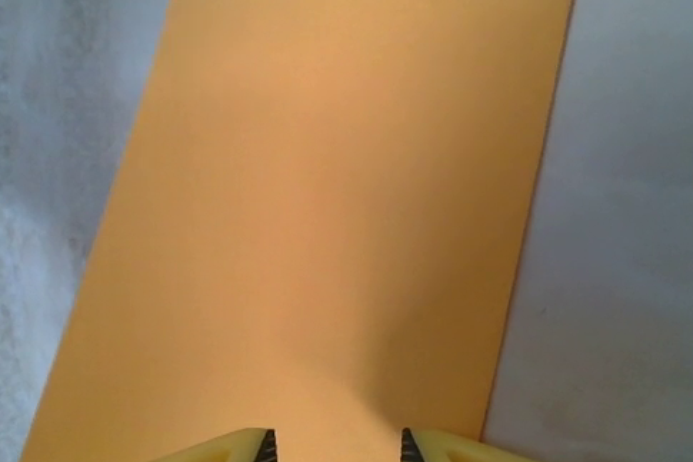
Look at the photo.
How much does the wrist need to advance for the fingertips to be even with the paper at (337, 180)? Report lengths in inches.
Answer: 1.3 inches
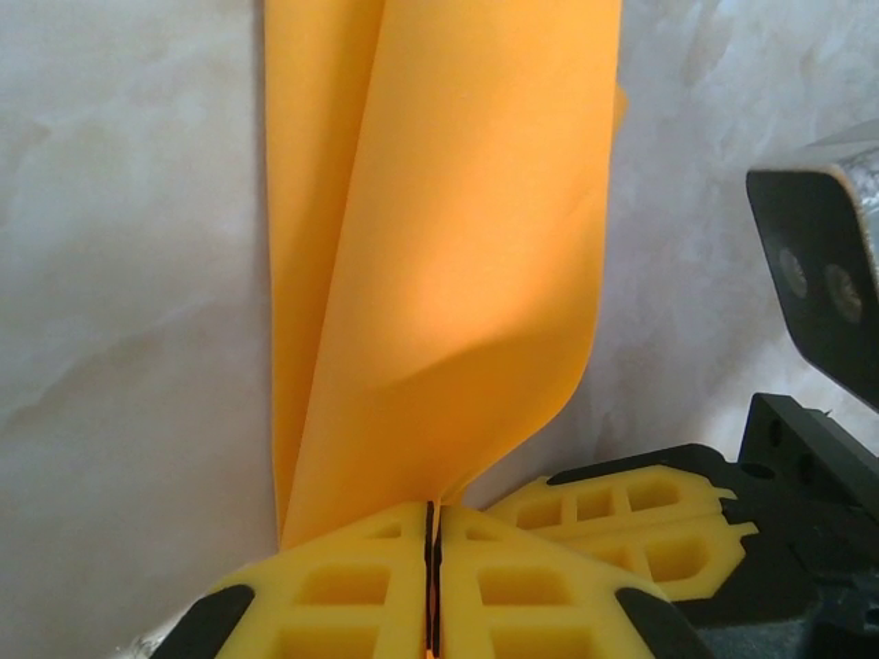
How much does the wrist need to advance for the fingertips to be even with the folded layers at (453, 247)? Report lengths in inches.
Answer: 0.3 inches
